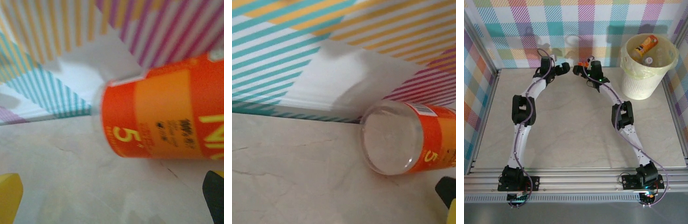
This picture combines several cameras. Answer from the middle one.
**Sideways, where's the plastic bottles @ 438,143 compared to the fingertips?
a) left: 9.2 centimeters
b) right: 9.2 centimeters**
b

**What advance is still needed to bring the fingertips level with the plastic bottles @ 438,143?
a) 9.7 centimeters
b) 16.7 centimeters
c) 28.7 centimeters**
a

